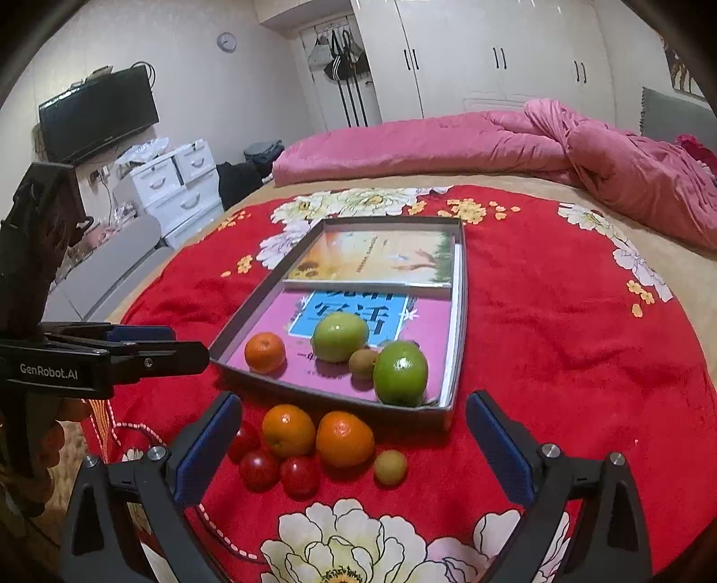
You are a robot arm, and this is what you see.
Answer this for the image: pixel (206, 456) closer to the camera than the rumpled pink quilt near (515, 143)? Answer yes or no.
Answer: yes
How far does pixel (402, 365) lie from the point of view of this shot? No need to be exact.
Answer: The distance between the lens and pixel (402, 365) is 18 centimeters.
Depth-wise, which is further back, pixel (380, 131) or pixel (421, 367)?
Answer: Of pixel (380, 131) and pixel (421, 367), the more remote from the camera is pixel (380, 131).
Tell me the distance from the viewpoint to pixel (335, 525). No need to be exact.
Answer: The camera is separated from pixel (335, 525) by 14 centimeters.
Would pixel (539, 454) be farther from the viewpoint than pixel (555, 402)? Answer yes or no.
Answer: no
